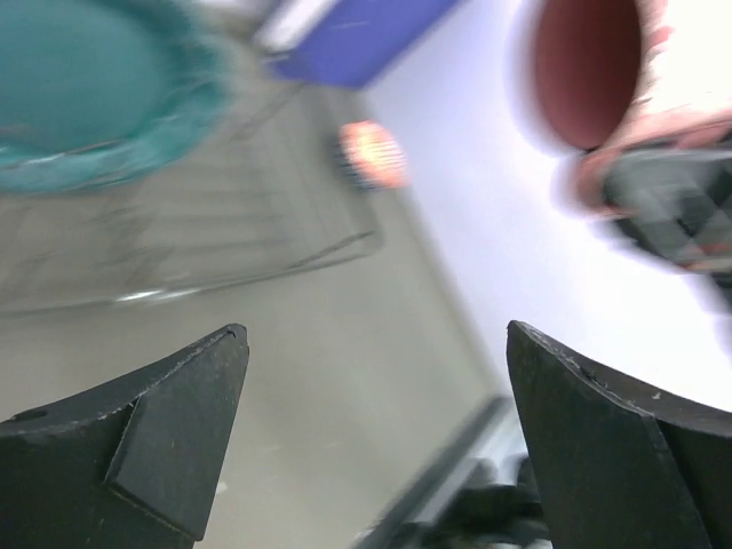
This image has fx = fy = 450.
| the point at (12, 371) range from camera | 0.292m |
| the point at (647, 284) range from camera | 0.685m |
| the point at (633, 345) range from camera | 0.707m |
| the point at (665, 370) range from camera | 0.690m |
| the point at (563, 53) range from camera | 0.239m |
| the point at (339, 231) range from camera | 0.650m |
